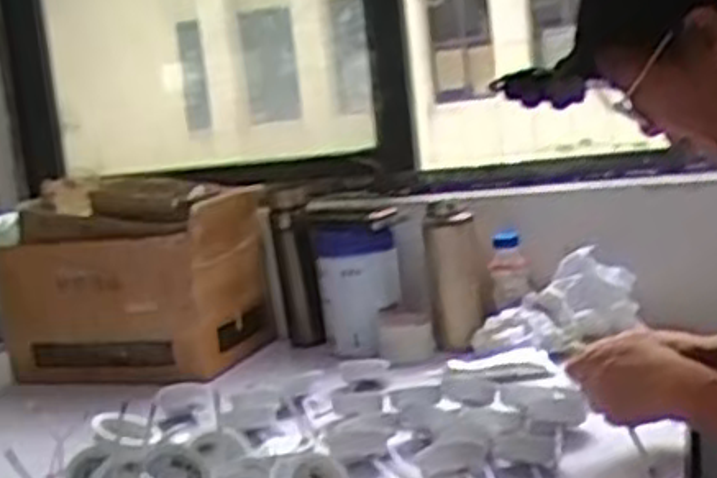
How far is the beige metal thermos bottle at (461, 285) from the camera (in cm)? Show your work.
Edge pixels: (449, 201), (467, 349)
Actual size ≈ 22.8 cm
Size in pixels = √((467 − 449)² + (349 − 201)²) = 149 px
Focal length ≈ 970 px
Depth = focal length × actual size ÷ size in pixels = 970 × 22.8 ÷ 149 = 148.4 cm
